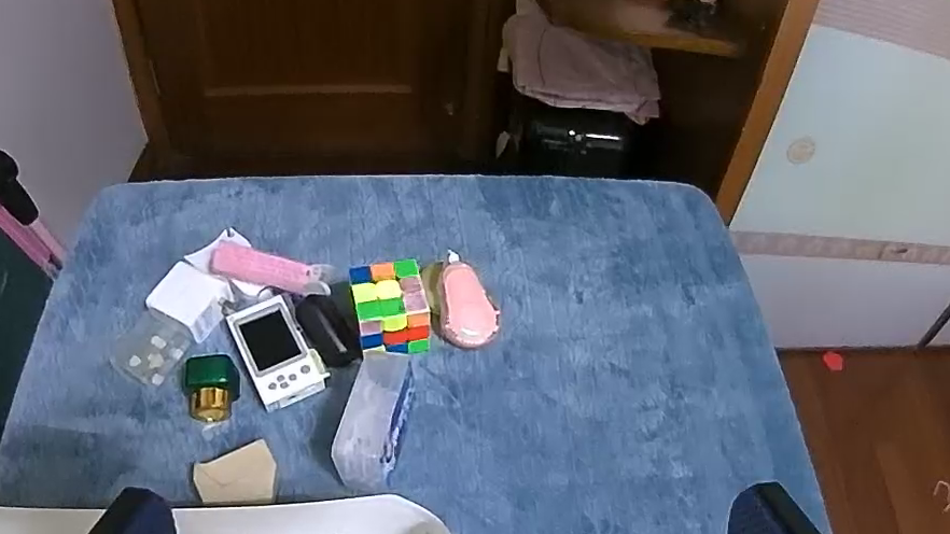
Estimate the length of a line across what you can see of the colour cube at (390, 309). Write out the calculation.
Actual size: about 5.4 cm
Opposite edges: (355, 315), (426, 303)
Apparent size = sqrt((426 - 355)^2 + (315 - 303)^2) = 72 px
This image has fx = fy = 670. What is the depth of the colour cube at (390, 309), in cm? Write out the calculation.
Distance = focal length * actual size / apparent size = 670 * 5.4 / 72 = 50.3 cm
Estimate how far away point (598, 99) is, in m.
1.139
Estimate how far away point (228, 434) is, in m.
0.476
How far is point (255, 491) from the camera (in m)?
0.430
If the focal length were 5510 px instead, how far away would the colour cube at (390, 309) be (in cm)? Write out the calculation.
Distance = focal length * actual size / apparent size = 5510 * 5.4 / 72 = 413.3 cm
